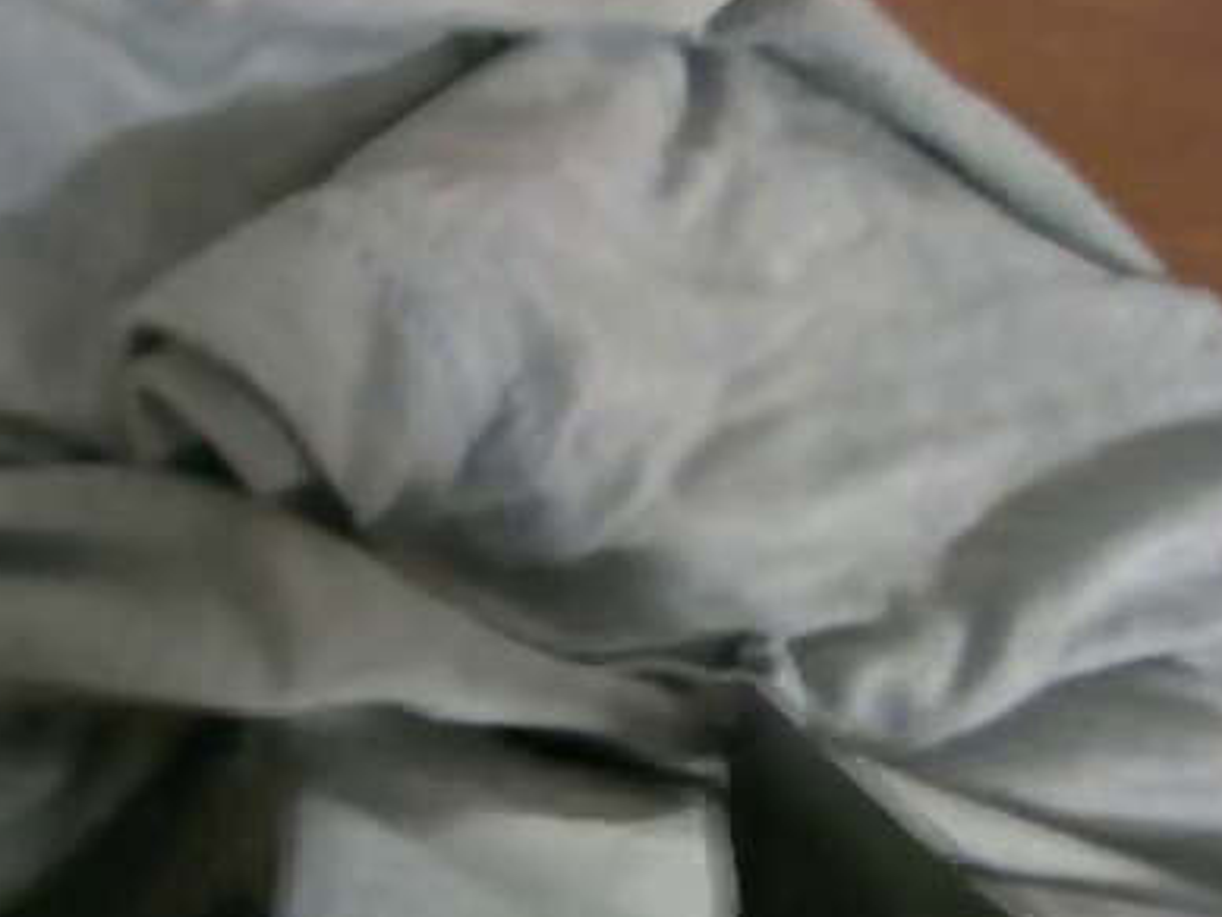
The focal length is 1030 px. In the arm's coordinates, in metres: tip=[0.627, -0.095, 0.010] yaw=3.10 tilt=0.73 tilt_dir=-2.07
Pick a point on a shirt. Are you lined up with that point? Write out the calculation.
Shirt: pixel (760, 345)
Going straight down, the gripper lands at: (467, 723)
Offset right in the picture ≈ 0.039 m
Offset up in the picture ≈ 0.043 m
Picture right, in the arm's axes = (cos(yaw), sin(yaw)) = (cos(3.10), sin(3.10)) = (-0.999, 0.042)
Picture up, in the arm's axes = (-sin(yaw), cos(yaw)) = (-0.042, -0.999)
Move = offset right · picture right + offset up · picture up = 0.039 · (-0.999, 0.042) + 0.043 · (-0.042, -0.999) = (-0.041, -0.041) m
Target = tip + move = (0.627, -0.095) + (-0.041, -0.041) = (0.586, -0.136) m
Length of the move = √((-0.041)² + (-0.041)²) = 0.058 m
Lined up (within 0.02 m)? 0.058 ≥ 0.02, so no
